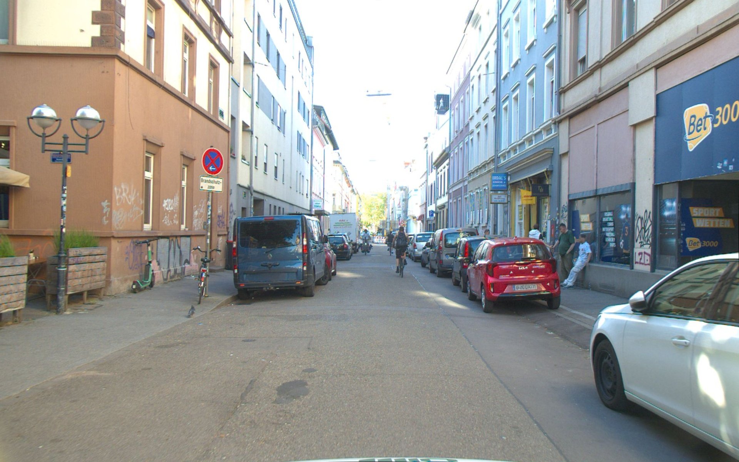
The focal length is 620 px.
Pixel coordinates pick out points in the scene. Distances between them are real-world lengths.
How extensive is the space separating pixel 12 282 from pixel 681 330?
31.4 ft

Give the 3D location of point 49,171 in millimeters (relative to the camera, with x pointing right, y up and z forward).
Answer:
(-7071, 1153, 13496)

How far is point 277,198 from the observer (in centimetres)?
3658

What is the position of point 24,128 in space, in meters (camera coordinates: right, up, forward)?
(-7.62, 2.03, 13.49)

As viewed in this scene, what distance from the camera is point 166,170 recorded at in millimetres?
16902

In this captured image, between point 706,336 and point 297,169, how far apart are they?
4225 centimetres

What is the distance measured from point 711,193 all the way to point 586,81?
6.50 m

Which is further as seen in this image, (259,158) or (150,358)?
(259,158)

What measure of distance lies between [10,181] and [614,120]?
13935 millimetres

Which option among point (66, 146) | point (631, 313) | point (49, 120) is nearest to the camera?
point (631, 313)

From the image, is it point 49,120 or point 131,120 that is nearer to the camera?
point 49,120

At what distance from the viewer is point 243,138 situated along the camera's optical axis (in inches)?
1108

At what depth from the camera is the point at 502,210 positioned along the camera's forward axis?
1194 inches

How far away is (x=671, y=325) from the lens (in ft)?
15.6

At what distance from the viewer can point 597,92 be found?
1655 cm

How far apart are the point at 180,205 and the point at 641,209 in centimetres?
1241

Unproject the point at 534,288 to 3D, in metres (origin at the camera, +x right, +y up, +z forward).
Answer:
(3.26, -1.20, 12.78)

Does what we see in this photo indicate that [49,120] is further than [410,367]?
Yes

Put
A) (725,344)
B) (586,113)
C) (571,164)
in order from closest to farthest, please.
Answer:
(725,344)
(586,113)
(571,164)

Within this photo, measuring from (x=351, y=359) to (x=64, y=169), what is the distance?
30.5 feet

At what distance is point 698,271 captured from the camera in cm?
474

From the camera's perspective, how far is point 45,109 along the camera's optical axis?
1125 centimetres

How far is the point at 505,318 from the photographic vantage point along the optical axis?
477 inches
